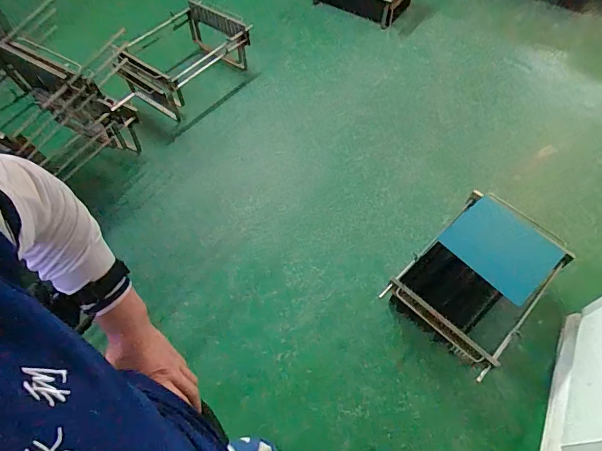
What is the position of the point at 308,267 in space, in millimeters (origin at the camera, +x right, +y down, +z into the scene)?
(32, 180, 1707)

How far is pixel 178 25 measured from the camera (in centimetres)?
236.0

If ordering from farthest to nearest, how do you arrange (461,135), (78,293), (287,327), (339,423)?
(461,135)
(287,327)
(339,423)
(78,293)

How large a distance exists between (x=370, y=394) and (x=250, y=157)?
1.242 meters

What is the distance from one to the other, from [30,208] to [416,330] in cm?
141.2

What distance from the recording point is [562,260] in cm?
145.8

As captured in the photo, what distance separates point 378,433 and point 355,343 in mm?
312

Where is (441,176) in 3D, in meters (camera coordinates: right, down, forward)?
(0.669, -0.232, 1.902)

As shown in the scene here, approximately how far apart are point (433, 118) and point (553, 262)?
0.976 metres

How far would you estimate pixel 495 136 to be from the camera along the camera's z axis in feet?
6.781

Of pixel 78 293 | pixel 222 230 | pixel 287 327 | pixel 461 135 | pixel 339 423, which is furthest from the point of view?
pixel 461 135

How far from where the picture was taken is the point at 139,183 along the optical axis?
6.342 ft

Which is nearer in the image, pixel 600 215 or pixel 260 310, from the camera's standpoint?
pixel 260 310

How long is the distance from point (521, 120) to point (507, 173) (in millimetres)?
453

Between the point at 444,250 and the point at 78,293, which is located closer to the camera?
the point at 78,293

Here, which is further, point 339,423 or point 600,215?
point 600,215

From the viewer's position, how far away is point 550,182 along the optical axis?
190.5 centimetres

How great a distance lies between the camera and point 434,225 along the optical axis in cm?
178.2

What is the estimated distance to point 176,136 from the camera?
200.7 centimetres

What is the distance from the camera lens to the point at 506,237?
5.025ft

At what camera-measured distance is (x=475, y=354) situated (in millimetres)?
1313

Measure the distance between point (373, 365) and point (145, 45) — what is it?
7.128ft

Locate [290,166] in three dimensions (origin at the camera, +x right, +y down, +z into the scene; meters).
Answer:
(-0.053, -0.301, 2.021)
